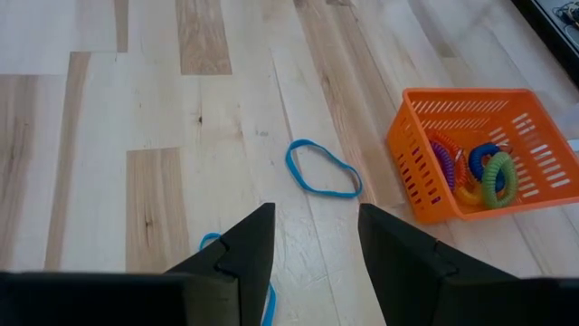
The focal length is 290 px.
<question>Distance of the spot at pixel (561, 128) from the lens?</question>
<answer>About 14.6 inches.</answer>
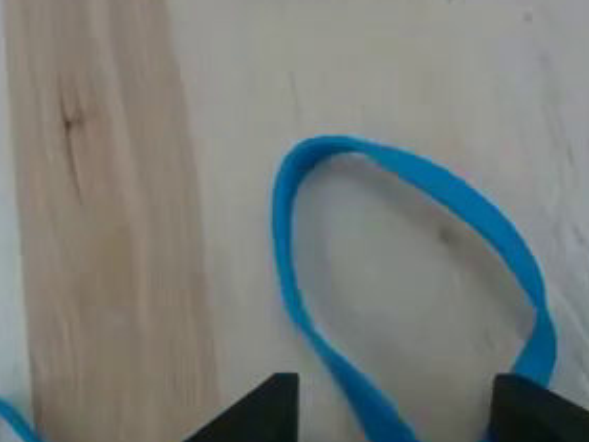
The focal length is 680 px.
<question>Distance of the spot at pixel (388, 413) from the lens?</question>
<answer>About 4.5 inches.</answer>
